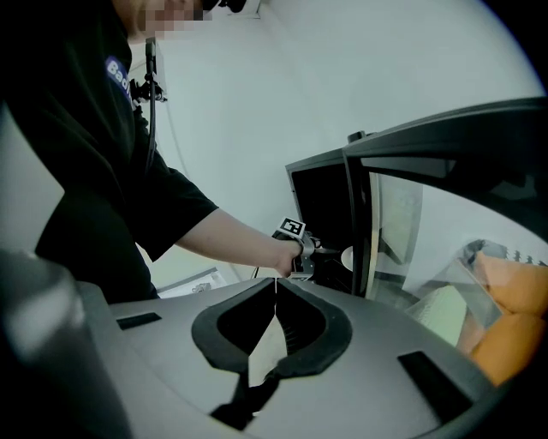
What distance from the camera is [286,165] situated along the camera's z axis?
0.51 meters

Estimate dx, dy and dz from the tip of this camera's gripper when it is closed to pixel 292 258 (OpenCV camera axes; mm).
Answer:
(45, 42, 178)

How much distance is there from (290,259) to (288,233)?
0.203 feet

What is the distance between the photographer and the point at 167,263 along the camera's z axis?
0.96m

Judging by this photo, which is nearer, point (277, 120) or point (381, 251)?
point (381, 251)

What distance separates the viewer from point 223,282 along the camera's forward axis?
0.98 m

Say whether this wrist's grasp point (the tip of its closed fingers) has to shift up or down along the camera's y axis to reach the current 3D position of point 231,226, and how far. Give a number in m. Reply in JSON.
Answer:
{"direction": "up", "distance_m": 0.033}

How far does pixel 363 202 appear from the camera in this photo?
0.588ft

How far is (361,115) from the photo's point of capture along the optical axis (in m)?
0.49

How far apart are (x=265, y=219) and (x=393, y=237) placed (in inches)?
30.41

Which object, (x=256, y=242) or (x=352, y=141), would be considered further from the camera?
(x=256, y=242)

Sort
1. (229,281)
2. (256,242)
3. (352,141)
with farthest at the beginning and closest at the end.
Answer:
(229,281), (256,242), (352,141)

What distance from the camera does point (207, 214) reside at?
0.23 metres

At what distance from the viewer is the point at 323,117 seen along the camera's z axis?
0.74m

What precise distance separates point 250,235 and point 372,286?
0.967ft

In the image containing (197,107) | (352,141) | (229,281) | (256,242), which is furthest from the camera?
(229,281)

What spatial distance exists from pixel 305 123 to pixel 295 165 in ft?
1.97

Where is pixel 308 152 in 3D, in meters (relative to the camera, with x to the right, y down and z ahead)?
(0.233, -0.459, 0.846)

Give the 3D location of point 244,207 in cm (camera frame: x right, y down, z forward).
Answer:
(-20.3, -5.8, 82.4)

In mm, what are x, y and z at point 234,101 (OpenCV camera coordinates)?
(-262, -726, 633)

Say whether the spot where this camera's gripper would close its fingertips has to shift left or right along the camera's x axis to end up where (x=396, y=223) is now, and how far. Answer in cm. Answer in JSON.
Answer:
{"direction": "right", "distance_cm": 16.9}

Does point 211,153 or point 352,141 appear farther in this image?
point 211,153

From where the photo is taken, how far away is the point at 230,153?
717 mm

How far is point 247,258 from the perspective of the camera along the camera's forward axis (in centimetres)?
25.8

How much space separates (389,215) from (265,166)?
2.478 ft

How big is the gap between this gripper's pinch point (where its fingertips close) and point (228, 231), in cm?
16.4

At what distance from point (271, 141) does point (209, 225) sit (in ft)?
2.42
